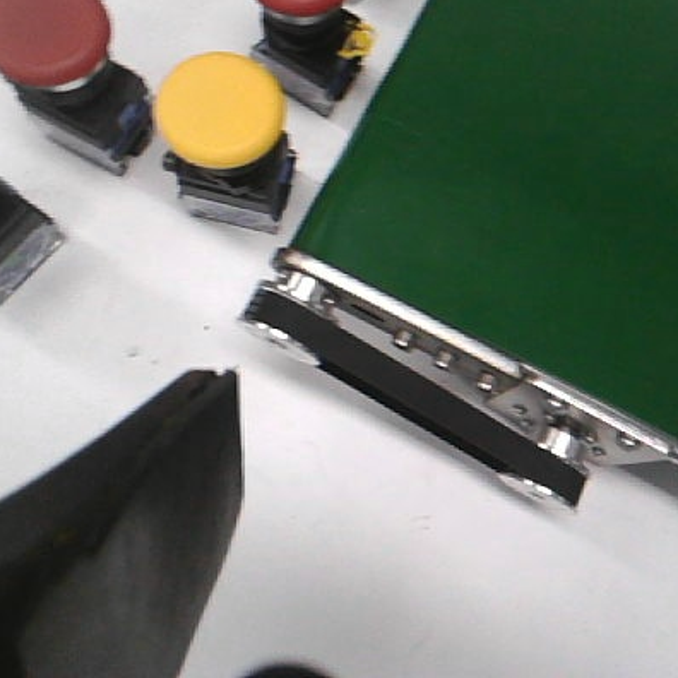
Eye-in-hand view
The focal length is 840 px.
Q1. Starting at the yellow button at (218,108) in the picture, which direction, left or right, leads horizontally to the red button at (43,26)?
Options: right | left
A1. left

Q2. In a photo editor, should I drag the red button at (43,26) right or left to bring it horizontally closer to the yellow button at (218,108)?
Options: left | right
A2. right

